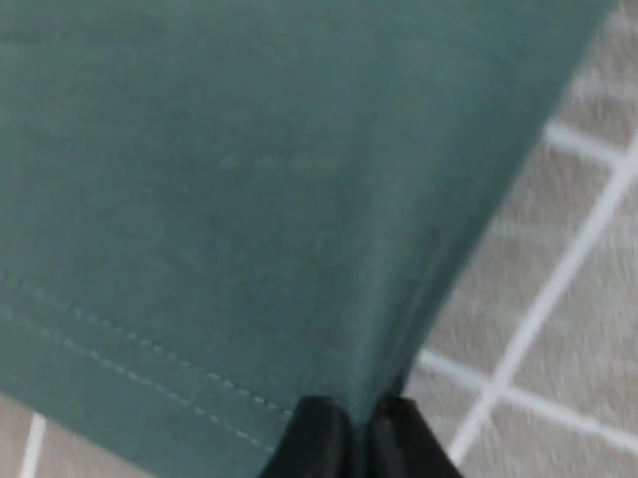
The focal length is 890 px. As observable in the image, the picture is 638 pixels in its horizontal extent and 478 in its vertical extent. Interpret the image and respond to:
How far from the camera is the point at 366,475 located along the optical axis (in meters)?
0.105

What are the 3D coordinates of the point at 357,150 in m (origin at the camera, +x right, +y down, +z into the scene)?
(0.006, -0.014, 0.138)

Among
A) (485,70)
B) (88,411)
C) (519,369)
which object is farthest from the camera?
(88,411)

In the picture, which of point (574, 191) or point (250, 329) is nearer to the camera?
point (574, 191)

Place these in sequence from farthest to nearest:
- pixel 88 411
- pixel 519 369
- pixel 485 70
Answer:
1. pixel 88 411
2. pixel 519 369
3. pixel 485 70

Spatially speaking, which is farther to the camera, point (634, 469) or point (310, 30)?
point (634, 469)

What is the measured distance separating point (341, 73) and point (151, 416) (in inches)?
3.16

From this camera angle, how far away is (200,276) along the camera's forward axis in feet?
0.513

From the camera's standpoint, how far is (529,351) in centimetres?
14.7

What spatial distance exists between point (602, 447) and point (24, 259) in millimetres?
108

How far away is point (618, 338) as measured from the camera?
0.469ft

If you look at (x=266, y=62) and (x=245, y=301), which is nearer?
(x=266, y=62)

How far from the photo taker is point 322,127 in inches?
5.44

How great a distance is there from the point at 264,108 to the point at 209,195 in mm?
19

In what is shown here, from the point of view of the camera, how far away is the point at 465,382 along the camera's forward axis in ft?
0.501

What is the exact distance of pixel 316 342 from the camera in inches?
6.17

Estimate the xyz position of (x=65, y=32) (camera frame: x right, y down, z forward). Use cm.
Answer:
(-3.9, -3.2, 14.0)

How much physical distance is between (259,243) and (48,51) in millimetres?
45

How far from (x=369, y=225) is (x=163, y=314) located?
0.144 ft

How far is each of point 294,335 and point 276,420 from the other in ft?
0.064

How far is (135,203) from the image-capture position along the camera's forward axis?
0.499ft

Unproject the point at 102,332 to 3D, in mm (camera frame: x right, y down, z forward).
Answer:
(-40, 17, 167)

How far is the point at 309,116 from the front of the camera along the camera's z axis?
13.8 cm
